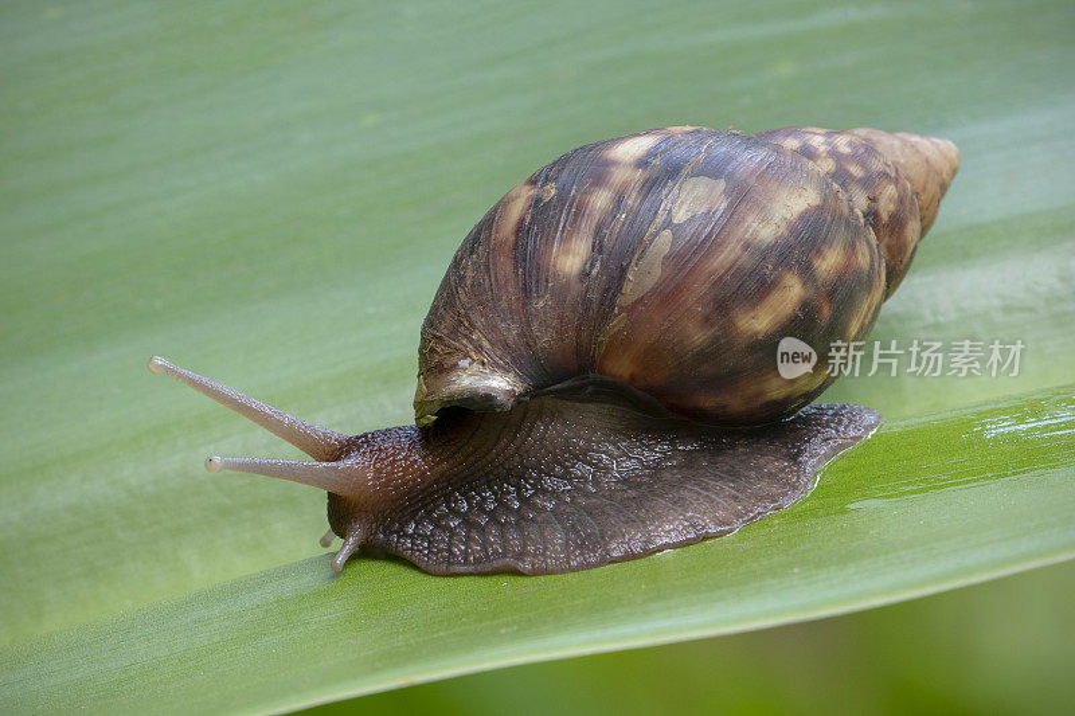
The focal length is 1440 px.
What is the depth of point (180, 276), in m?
0.20
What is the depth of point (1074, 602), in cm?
14.9
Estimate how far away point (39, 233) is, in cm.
20.8
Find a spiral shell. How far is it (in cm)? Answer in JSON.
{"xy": [681, 267], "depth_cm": 16.4}
